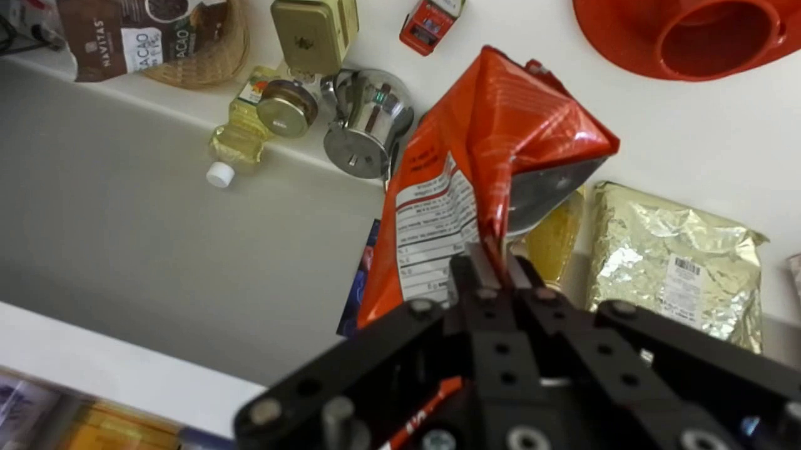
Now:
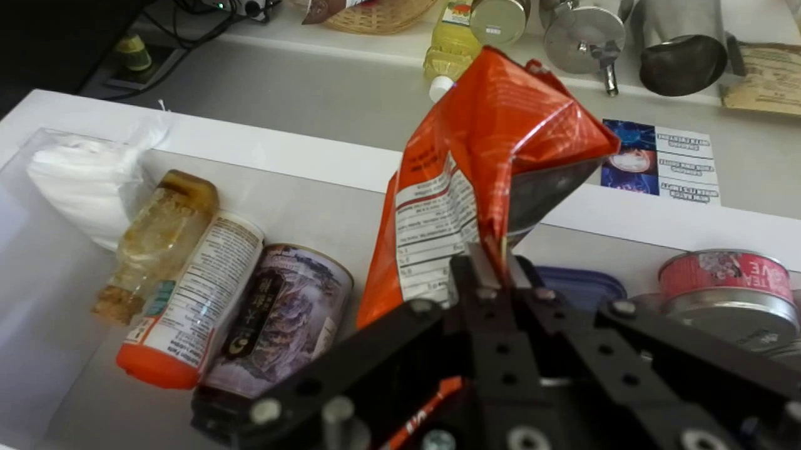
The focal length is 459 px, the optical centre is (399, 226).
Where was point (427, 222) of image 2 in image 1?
moved
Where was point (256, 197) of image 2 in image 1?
out of view
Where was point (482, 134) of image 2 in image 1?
moved
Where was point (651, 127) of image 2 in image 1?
hidden
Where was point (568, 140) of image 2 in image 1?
moved
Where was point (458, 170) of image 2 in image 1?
moved
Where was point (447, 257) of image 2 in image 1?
moved
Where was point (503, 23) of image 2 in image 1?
[287, 120]
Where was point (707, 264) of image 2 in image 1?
out of view
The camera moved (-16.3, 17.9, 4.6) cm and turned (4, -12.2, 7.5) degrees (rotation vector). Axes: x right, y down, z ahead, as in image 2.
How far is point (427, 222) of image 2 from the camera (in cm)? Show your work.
Match in image 1: it moved, so can't triangulate
Depth ≈ 18.9 cm
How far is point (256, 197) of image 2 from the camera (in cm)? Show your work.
Match in image 1: out of view, so can't triangulate
Depth ≈ 36.5 cm
